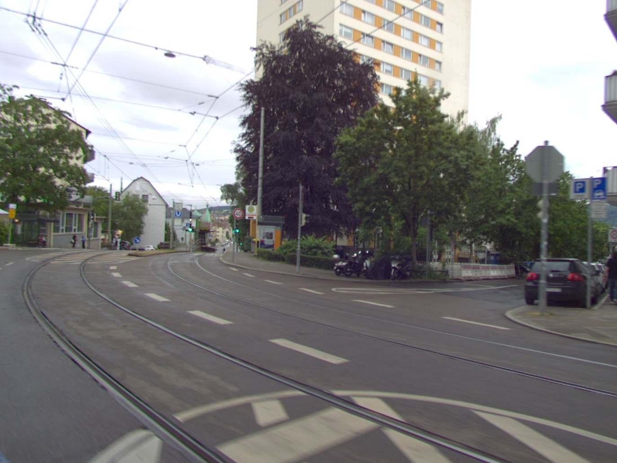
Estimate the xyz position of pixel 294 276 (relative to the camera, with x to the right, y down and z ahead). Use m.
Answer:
(-0.56, 1.87, 19.45)

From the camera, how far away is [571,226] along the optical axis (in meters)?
48.8

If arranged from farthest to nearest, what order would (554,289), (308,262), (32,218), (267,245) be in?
(32,218)
(267,245)
(308,262)
(554,289)

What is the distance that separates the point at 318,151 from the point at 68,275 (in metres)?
27.1

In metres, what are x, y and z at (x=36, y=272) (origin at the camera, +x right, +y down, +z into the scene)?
(-8.71, 1.26, 14.88)

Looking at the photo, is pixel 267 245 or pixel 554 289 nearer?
pixel 554 289

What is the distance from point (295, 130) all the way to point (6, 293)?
27.2 m

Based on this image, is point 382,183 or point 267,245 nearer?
point 382,183

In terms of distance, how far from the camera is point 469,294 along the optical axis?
1515 centimetres

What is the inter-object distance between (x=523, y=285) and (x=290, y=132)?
24407 mm

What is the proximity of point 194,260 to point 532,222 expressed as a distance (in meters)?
28.3

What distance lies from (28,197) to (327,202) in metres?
27.1

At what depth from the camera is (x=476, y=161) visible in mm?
22042

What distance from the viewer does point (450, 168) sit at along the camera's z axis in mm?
20701

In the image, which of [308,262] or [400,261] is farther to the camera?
[308,262]

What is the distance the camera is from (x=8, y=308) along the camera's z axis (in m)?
8.41

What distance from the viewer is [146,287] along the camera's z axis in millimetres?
12096

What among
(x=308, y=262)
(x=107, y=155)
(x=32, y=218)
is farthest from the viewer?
(x=32, y=218)

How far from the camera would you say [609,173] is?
11.8 metres

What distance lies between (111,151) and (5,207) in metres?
11.0

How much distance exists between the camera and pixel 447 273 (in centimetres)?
2316

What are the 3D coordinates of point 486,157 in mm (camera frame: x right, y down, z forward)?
(8916, -3613, 21852)

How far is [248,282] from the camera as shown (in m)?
14.9
